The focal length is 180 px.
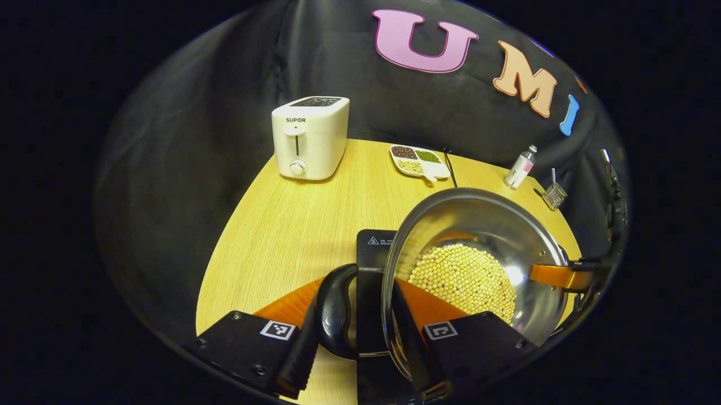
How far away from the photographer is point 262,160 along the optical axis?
0.480 m

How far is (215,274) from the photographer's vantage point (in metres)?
0.178

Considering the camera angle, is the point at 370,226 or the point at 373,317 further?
the point at 370,226

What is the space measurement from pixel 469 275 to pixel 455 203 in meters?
0.101

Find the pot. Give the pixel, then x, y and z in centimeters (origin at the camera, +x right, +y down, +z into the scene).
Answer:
[479, 236], at (16.0, 4.8, 20.4)

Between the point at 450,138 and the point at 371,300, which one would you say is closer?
the point at 371,300

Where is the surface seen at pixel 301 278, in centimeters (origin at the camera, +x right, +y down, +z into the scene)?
(-7.8, 10.8, 20.8)

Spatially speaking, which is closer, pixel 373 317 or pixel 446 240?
pixel 373 317

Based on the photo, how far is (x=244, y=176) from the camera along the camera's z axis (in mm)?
421

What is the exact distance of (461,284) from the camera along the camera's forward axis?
163mm

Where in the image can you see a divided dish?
[419, 160]

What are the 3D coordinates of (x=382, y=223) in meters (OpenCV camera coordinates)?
(0.036, 0.033, 0.297)

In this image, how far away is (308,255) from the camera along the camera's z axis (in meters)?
0.236

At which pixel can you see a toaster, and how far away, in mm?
(310, 138), 274 mm

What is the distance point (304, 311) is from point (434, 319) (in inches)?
2.95

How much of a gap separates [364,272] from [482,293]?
0.147 metres

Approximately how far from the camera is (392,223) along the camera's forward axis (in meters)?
0.299

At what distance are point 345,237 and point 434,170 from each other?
0.298 m

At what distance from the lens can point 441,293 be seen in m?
0.157

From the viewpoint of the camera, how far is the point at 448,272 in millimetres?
176
